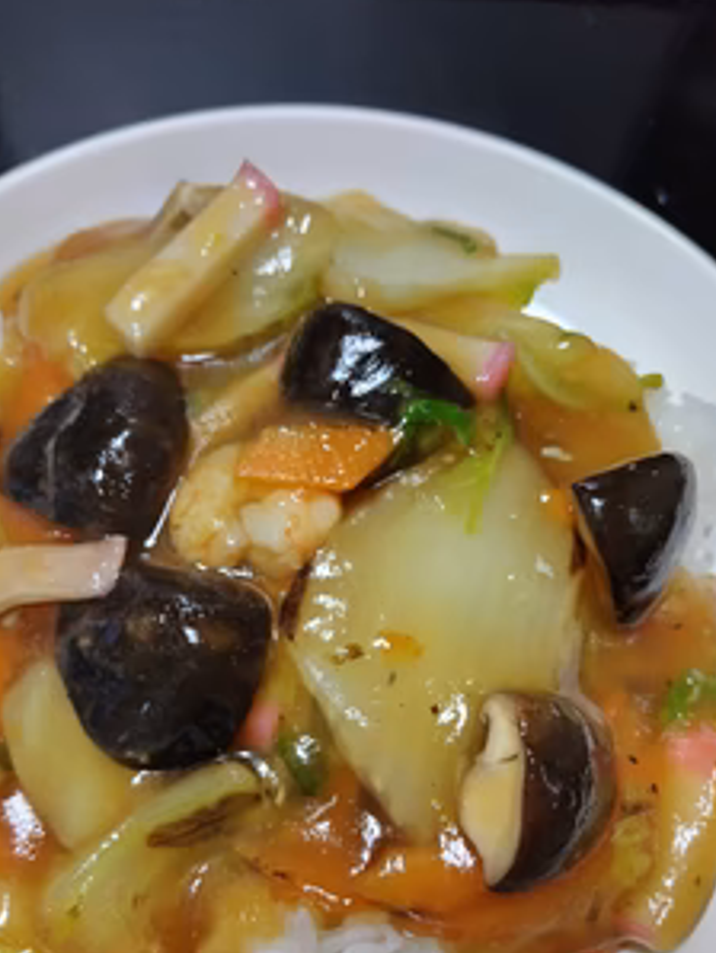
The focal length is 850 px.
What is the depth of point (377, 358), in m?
0.191
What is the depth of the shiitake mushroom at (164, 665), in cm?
16.9
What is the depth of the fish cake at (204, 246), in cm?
21.3
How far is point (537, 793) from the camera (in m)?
0.168
